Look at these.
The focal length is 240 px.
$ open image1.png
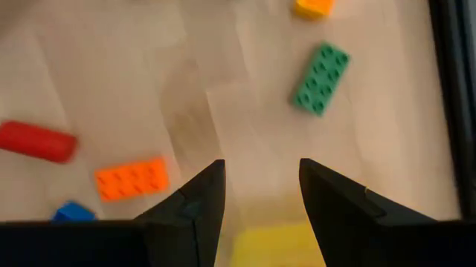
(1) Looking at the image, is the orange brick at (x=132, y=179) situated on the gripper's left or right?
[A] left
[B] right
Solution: [A] left
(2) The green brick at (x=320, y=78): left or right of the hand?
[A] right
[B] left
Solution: [A] right
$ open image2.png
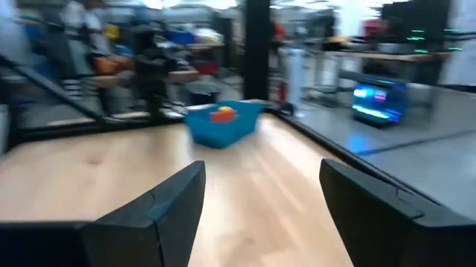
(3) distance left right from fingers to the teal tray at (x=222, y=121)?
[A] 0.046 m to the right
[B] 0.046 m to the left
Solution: [B] 0.046 m to the left
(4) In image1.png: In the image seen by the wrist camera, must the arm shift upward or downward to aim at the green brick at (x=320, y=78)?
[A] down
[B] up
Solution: [B] up
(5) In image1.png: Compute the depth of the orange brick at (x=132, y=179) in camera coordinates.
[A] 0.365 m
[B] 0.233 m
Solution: [B] 0.233 m
